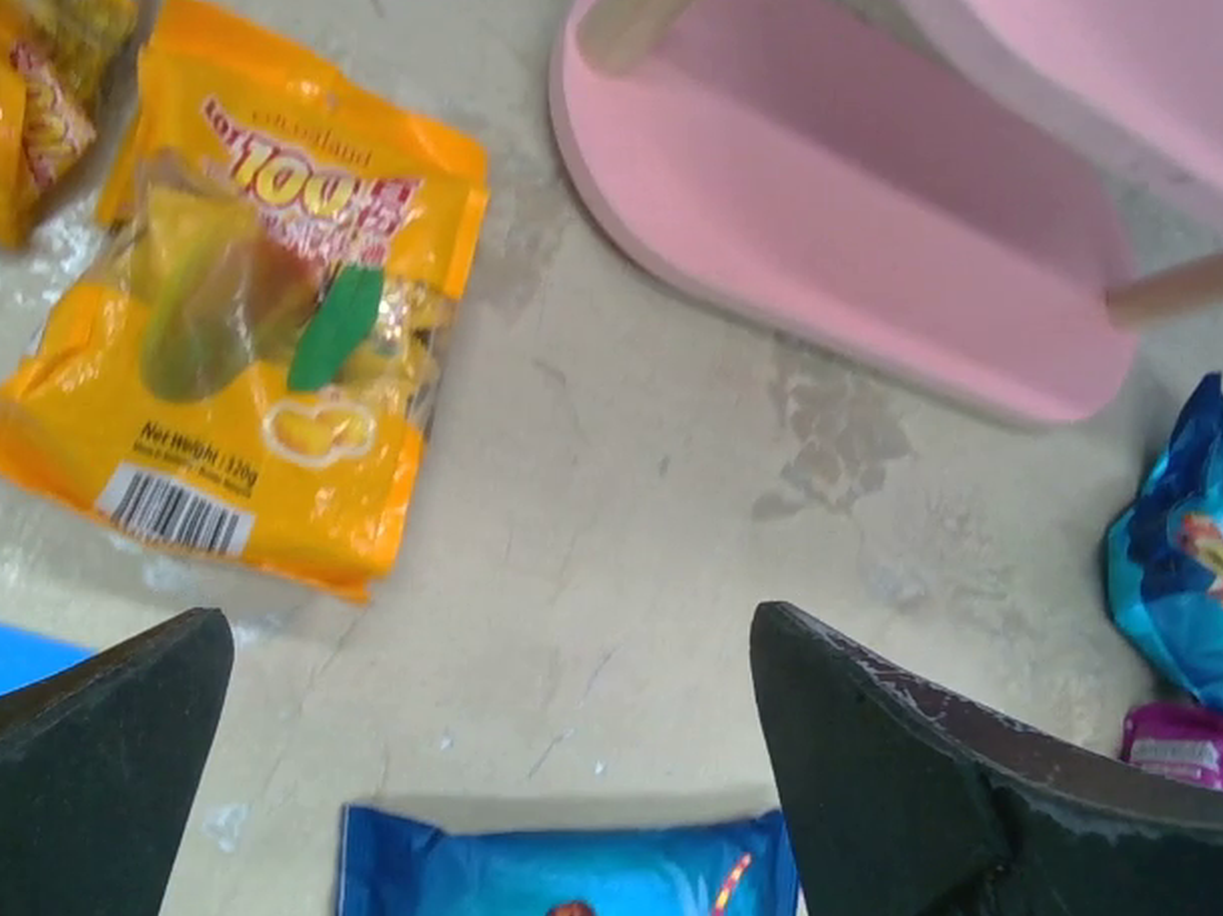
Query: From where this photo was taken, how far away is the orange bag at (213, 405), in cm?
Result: approx. 25.9 centimeters
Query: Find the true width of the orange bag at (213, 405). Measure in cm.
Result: approx. 10.9 centimeters
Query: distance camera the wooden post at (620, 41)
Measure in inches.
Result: approx. 14.0 inches
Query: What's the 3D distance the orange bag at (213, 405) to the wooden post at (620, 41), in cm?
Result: approx. 22.8 centimeters
